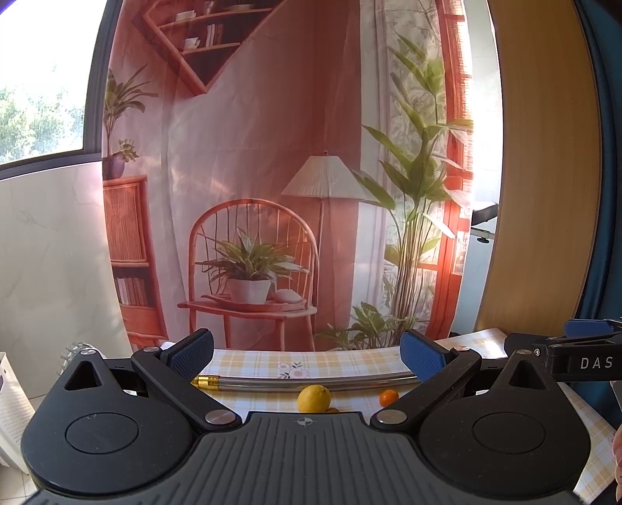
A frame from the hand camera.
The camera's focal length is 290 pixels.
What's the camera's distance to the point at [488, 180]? 84.3 centimetres
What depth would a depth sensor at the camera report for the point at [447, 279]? 90.0 centimetres
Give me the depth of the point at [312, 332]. 96.7 centimetres
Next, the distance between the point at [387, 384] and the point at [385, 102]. 74.3 centimetres
